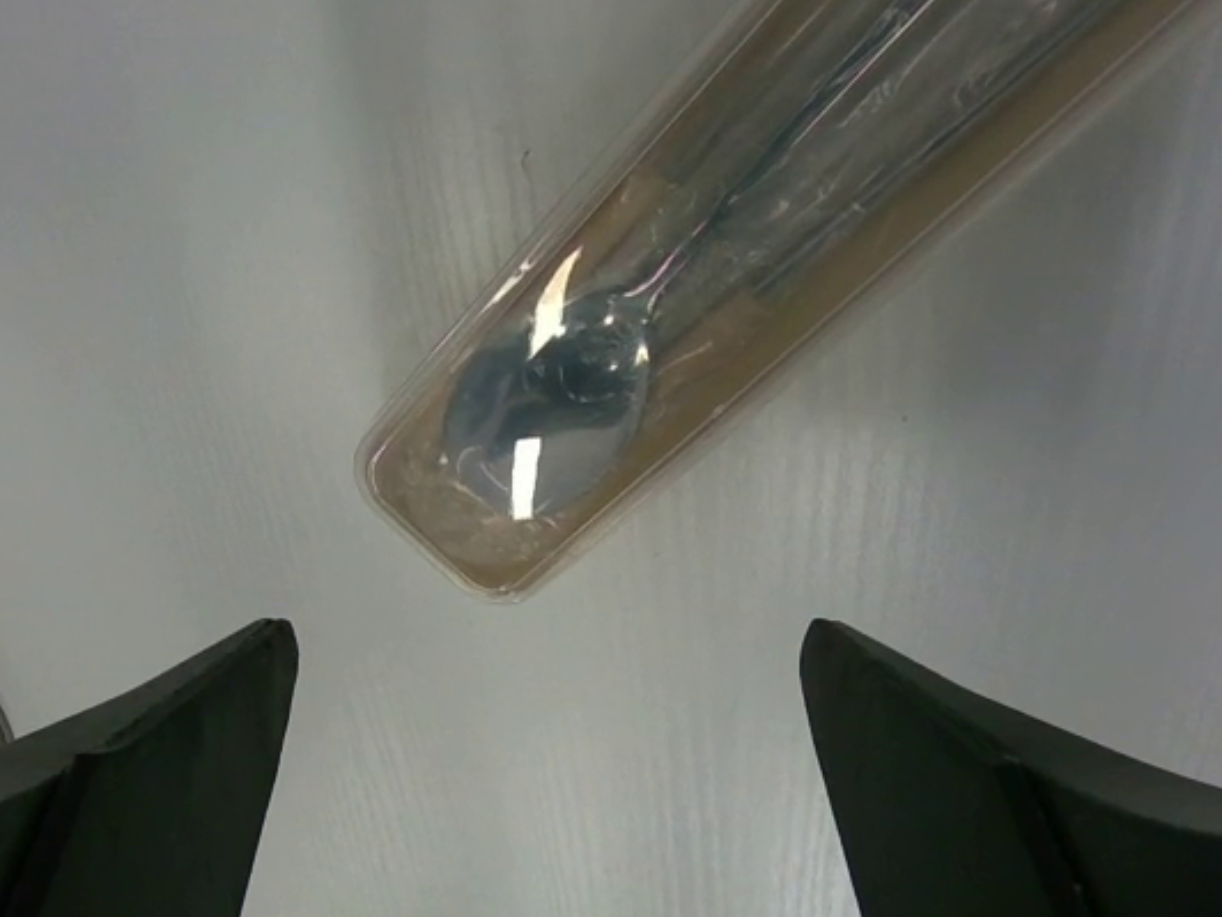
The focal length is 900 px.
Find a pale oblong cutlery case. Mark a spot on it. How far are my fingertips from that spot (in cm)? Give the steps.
Where the fingertips would meet: pixel (545, 642), depth ≈ 14.9 cm
Pale oblong cutlery case: pixel (731, 265), depth ≈ 16.6 cm
Forward = object depth - fingertip depth = 16.6 - 14.9 = 1.7 cm
Right of the fingertips ≈ 3.4 cm
Down from the fingertips ≈ -6.7 cm
Straight-line distance = √(forward² + right² + down²) = √(1.7² + 3.4² + (-6.7)²) = 7.7 cm
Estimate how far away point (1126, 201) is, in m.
0.15
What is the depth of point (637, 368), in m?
0.17
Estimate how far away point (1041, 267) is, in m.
0.16
